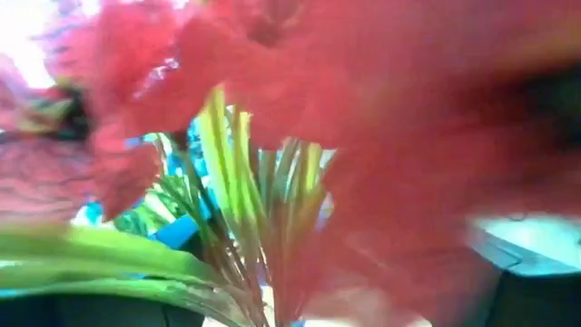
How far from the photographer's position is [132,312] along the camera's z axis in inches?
2.01

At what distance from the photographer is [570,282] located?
0.046m

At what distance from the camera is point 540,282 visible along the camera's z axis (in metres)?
0.051

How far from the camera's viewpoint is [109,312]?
45 millimetres
